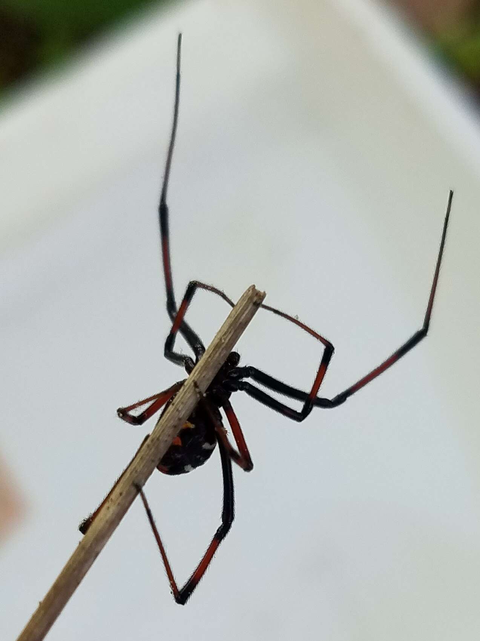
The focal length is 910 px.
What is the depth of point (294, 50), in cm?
7.9
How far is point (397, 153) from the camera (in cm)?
7.6
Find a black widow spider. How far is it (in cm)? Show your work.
Position in the image: (226, 384)
Endpoints: (176, 599), (180, 34)
Size in pixels = √((180 − 176)² + (599 − 34)²) = 565 px
Actual size ≈ 3.7 cm
Distance from the camera = focal length × actual size / size in pixels = 910 × 3.7 / 565 = 6.0 cm
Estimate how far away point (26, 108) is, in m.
0.078
